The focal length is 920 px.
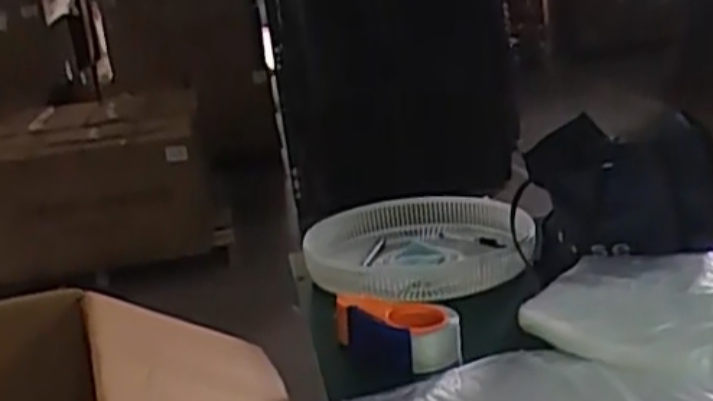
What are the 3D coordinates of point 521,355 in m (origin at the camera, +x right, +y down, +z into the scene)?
(0.195, 0.184, 1.066)

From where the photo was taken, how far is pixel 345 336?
114.8cm

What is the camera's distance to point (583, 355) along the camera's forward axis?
104.0 centimetres

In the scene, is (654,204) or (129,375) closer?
(129,375)

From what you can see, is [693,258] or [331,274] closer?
[693,258]

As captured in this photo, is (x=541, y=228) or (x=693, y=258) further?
(x=541, y=228)

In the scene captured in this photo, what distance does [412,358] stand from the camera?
1085 mm

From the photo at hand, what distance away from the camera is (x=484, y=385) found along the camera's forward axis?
1.004m

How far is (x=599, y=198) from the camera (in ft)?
4.138

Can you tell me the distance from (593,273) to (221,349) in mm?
465

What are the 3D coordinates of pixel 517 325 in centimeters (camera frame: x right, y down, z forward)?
(19.6, 15.2, 109.7)

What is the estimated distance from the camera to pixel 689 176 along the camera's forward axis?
1.219 m

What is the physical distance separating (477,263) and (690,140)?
33.5 centimetres

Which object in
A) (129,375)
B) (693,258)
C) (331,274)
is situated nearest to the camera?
(129,375)

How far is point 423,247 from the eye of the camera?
1450 millimetres

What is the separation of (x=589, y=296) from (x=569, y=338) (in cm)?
5.7

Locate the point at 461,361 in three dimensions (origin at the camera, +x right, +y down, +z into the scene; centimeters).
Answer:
(12.5, 19.3, 108.4)

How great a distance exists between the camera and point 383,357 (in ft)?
3.639

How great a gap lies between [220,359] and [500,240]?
559 millimetres

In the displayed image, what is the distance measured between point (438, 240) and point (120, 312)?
583mm

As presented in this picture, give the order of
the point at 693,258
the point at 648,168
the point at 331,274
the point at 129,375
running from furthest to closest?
the point at 331,274 → the point at 648,168 → the point at 693,258 → the point at 129,375

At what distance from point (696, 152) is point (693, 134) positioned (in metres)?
0.044

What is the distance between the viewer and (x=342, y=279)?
1.317 metres
